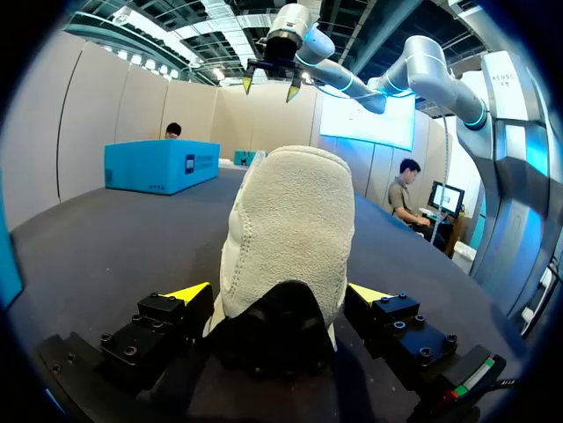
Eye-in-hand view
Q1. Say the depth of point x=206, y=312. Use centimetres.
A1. About 8.7 cm.

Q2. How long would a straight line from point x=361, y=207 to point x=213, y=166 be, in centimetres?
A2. About 56.3 cm apart.

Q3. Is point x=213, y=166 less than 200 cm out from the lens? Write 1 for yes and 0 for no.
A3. 1

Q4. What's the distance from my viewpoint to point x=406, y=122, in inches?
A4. 52.2 in, roughly.

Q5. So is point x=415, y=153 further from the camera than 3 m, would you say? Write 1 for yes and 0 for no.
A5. 0

